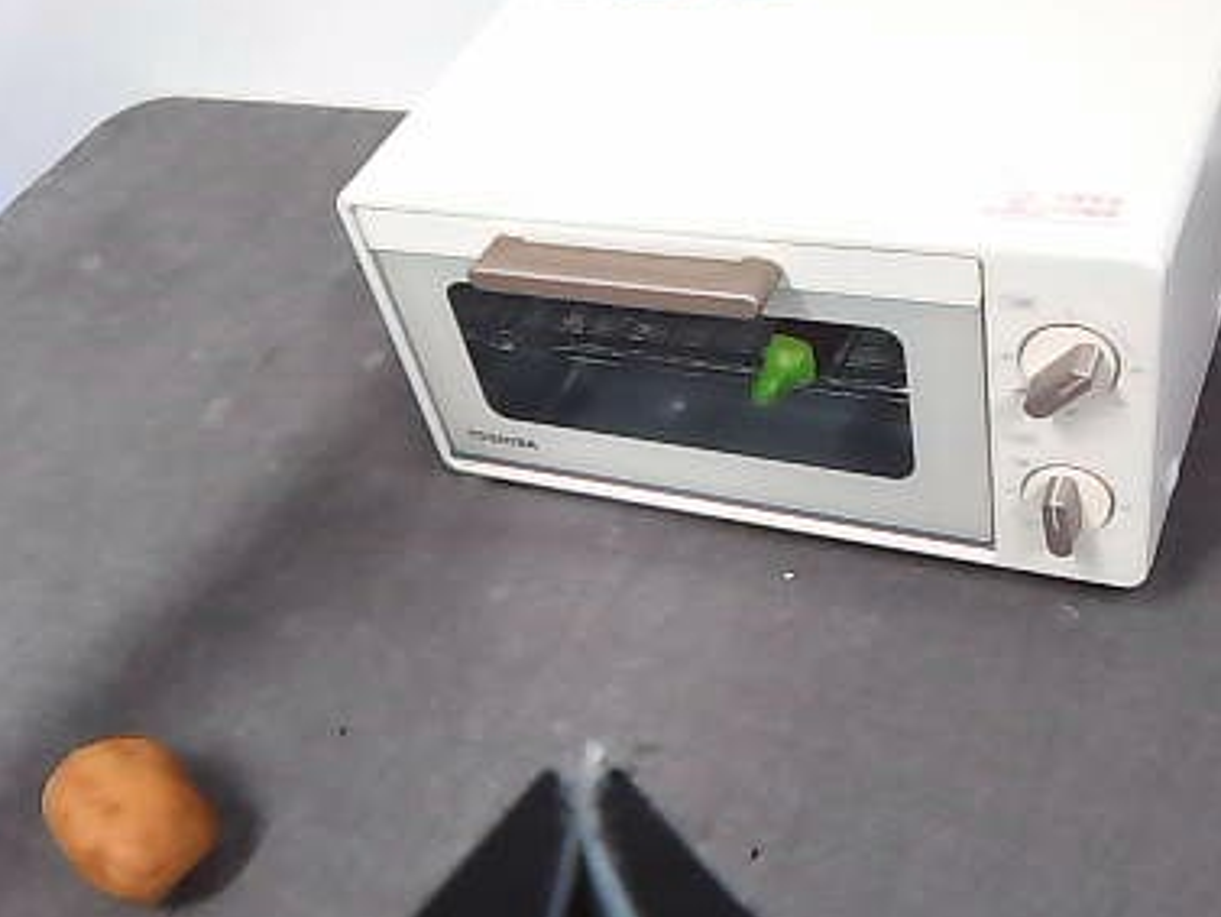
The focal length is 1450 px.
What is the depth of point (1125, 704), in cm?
62.6
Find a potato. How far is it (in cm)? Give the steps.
Pixel: (131, 821)
Edges: (68, 754), (187, 874)
Size in the image = √((187 - 68)² + (874 - 754)²) = 169 px
Physical size ≈ 7.9 cm
Depth = focal length × physical size / size in the image = 1450 × 7.9 / 169 = 67.8 cm
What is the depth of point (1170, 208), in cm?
52.9
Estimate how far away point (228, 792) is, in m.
0.695
